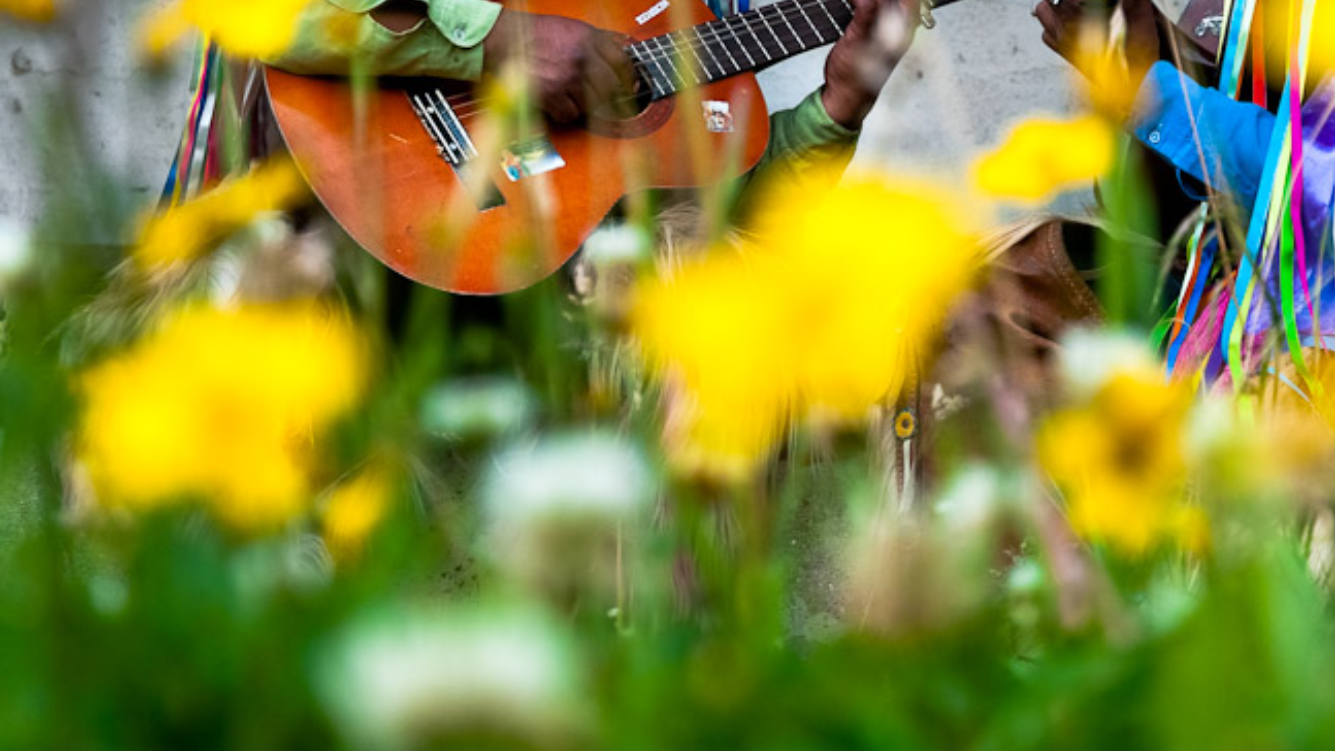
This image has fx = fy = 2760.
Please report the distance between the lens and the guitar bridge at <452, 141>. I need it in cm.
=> 316.0cm
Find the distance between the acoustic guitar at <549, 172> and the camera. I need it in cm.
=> 317.0cm
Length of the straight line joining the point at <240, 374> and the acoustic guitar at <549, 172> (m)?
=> 1.599m
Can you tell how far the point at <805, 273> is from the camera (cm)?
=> 160.7cm
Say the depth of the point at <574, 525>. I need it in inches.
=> 59.2in
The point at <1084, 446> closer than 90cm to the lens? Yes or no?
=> no
